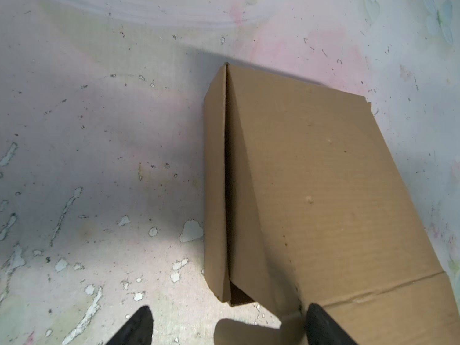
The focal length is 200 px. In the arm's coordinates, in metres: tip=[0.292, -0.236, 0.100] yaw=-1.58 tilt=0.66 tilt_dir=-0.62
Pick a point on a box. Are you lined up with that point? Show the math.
Box: pixel (316, 233)
Where the gripper would land if it went straight down: (181, 264)
Gap right in the image ≈ 0.061 m
Gap up in the image ≈ 0.031 m
Image right, in the arm's axes = (cos(yaw), sin(yaw)) = (cos(-1.58), sin(-1.58)) = (-0.009, -1.000)
Image up, in the arm's axes = (-sin(yaw), cos(yaw)) = (1.000, -0.009)
Move = gap right * image right + gap up * image up = 0.061 * (-0.009, -1.000) + 0.031 * (1.000, -0.009) = (0.030, -0.061) m
Target = tip + move = (0.292, -0.236) + (0.030, -0.061) = (0.322, -0.297) m
Distance to move = sqrt(0.030^2 + (-0.061)^2) = 0.068 m
Lined up (within 0.02 m)? 0.068 >= 0.02, so no
